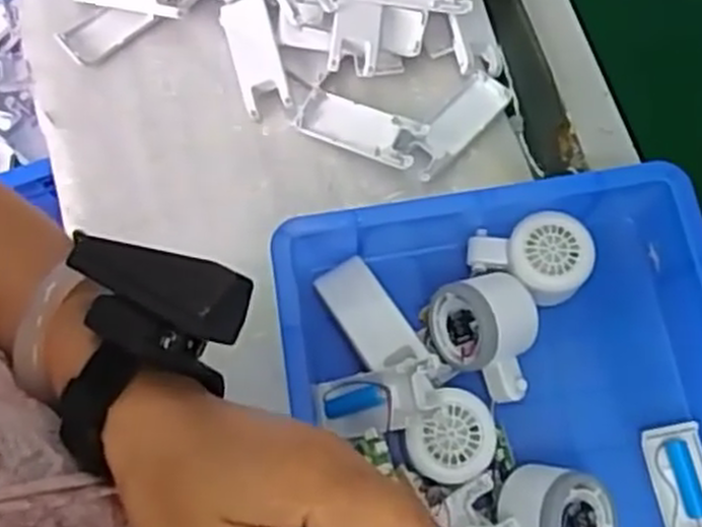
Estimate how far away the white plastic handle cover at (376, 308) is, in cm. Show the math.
Opposite edges: (335, 266), (399, 363)
Actual size ≈ 8.1 cm
Apparent size = √((399 - 335)² + (363 - 266)²) = 116 px
Focal length ≈ 800 px
Distance from the camera = focal length · actual size / apparent size = 800 · 8.1 / 116 = 55.9 cm
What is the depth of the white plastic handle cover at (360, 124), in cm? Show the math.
Opposite edges: (296, 112), (428, 156)
Actual size ≈ 11.0 cm
Apparent size = √((428 - 296)² + (156 - 112)²) = 139 px
Distance from the camera = focal length · actual size / apparent size = 800 · 11.0 / 139 = 63.3 cm
